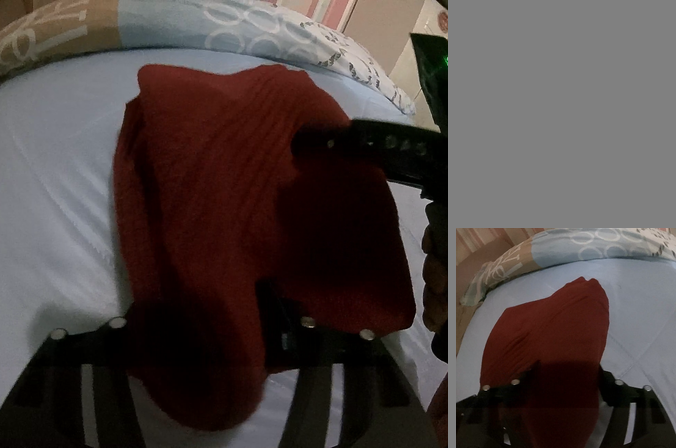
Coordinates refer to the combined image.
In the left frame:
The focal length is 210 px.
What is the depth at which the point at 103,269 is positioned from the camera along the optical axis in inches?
4.77

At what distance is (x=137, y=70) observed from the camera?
0.857 feet

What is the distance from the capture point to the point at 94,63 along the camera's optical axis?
266 millimetres

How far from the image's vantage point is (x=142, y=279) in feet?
0.325

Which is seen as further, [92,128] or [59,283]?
[92,128]

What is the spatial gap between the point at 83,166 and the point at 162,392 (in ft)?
0.603

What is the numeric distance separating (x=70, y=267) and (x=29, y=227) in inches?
2.26

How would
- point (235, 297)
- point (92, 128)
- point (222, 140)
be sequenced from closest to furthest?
1. point (235, 297)
2. point (222, 140)
3. point (92, 128)

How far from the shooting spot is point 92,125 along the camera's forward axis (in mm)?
181

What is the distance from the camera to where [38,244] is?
0.374ft

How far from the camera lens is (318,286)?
10.5 cm

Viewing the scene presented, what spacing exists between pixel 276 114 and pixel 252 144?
0.038 metres

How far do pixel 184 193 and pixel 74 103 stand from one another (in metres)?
0.252

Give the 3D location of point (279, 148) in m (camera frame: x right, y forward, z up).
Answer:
(0.035, 0.125, 0.047)

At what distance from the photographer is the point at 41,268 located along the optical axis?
0.108m

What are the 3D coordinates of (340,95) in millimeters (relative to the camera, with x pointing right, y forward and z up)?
(283, 382, 304)

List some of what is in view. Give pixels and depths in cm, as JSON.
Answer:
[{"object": "dark red garment", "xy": [228, 193], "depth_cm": 10.9}]

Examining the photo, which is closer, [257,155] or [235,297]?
[235,297]
